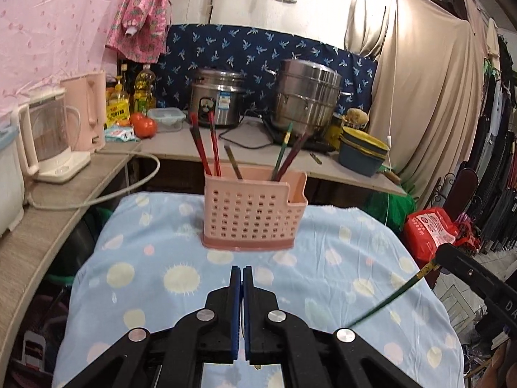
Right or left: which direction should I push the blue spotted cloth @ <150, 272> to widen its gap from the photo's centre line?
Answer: left
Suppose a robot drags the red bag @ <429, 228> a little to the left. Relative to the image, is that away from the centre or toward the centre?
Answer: toward the centre
